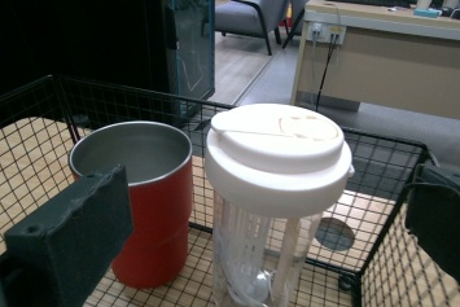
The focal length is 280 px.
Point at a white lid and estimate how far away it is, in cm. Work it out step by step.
Pixel: (279, 156)
Endpoints: (208, 155), (351, 166)
Size in the image = √((351 − 208)² + (166 − 155)²) = 143 px
Actual size ≈ 7.8 cm
Depth = focal length × actual size ÷ size in the image = 280 × 7.8 ÷ 143 = 15.3 cm
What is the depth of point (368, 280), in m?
0.280
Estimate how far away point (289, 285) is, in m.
0.197
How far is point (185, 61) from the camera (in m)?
1.562
